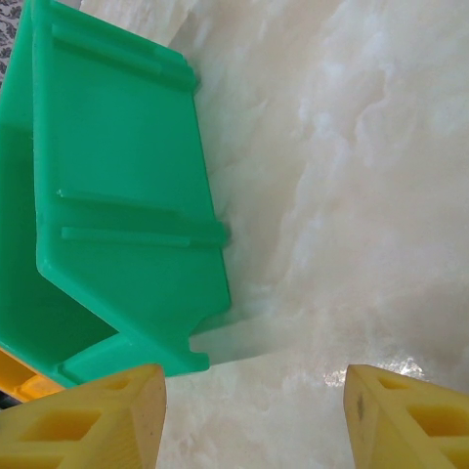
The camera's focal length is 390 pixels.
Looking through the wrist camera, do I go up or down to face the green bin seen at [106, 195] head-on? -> Up
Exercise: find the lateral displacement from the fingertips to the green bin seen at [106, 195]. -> Left by 5.3 cm
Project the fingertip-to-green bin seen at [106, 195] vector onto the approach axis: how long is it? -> Roughly 6.4 cm
